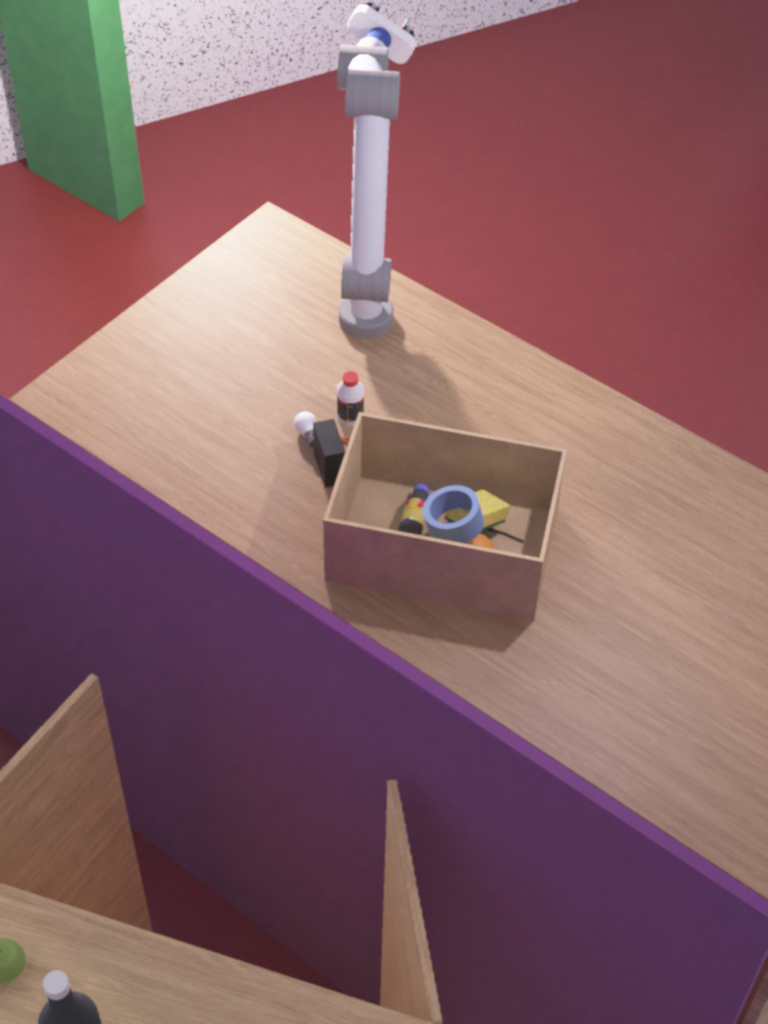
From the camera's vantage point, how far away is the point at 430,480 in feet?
9.92

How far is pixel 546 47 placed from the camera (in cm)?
542.2

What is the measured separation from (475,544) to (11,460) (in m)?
0.81

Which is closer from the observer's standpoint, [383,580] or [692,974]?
[692,974]

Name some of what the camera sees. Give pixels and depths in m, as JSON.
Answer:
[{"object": "bulb", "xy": [305, 426], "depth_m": 3.092}]

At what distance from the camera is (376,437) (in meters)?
2.97

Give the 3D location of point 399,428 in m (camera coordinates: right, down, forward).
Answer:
(0.028, -0.151, 2.933)

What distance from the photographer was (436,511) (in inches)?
112.64

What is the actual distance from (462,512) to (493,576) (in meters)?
0.15

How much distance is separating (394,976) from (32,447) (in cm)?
107.2

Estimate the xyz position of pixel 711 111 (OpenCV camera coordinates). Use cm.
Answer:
(105.1, -128.5, 521.3)

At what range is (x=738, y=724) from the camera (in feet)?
8.94

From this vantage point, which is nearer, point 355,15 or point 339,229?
point 355,15

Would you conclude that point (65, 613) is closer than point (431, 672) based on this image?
No

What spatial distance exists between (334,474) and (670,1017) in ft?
3.74

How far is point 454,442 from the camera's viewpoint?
2.93 m

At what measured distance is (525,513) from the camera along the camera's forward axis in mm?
3006

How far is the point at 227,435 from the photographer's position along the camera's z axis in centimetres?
312.3
